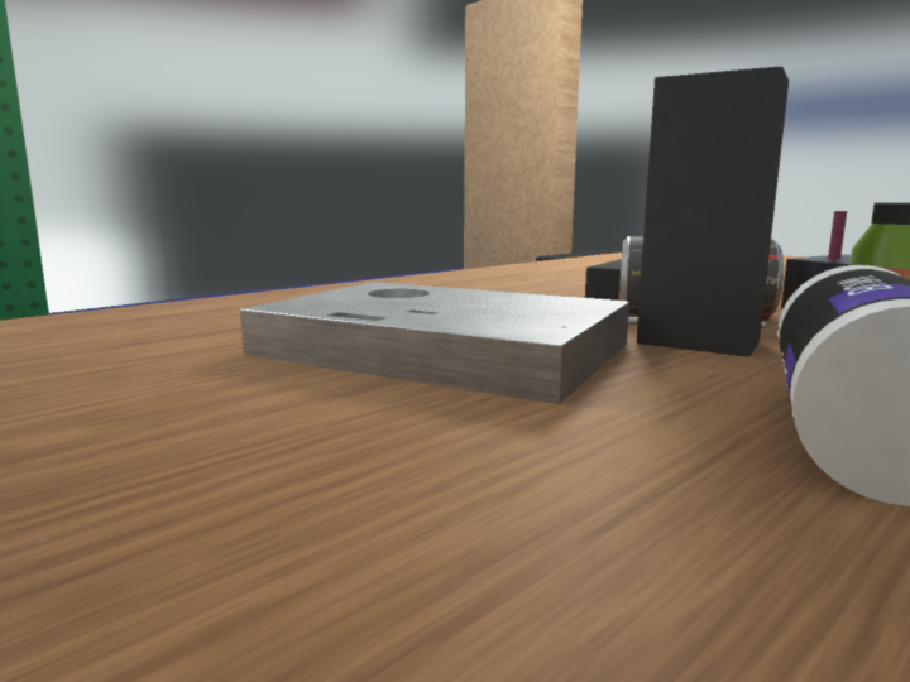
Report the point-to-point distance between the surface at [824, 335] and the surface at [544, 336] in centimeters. 13.6
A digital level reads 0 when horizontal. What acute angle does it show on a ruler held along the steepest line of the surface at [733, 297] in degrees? 90
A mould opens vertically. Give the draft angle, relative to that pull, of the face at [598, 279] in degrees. 0
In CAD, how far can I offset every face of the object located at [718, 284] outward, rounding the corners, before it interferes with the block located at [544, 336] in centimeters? 0.7
